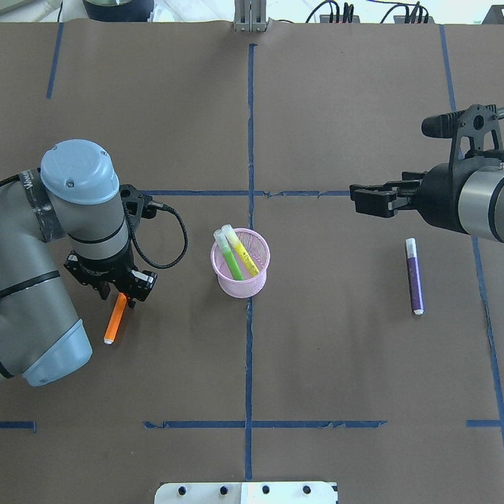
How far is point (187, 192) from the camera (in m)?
0.897
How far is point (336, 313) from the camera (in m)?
0.820
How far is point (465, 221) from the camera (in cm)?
50.4
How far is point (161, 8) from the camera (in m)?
1.147
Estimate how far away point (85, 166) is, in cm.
52.6
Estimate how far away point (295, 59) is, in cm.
101.2
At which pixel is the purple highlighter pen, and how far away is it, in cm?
(415, 280), 83.3 cm
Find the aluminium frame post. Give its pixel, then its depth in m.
(250, 16), 0.992 m
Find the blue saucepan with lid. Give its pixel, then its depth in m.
(100, 10), 1.103 m
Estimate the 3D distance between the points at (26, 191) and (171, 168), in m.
0.411
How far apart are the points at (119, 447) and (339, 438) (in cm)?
33.5
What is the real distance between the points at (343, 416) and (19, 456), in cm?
49.5
